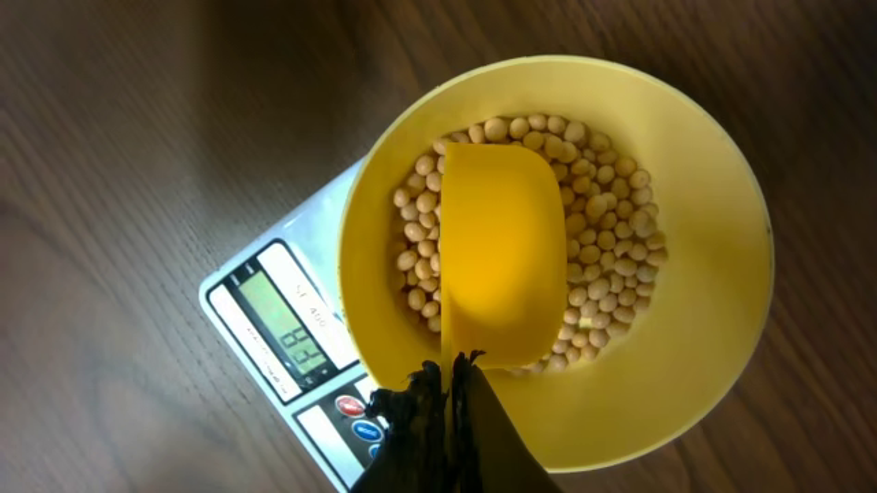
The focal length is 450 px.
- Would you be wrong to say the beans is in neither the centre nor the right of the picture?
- yes
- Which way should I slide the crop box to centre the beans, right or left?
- right
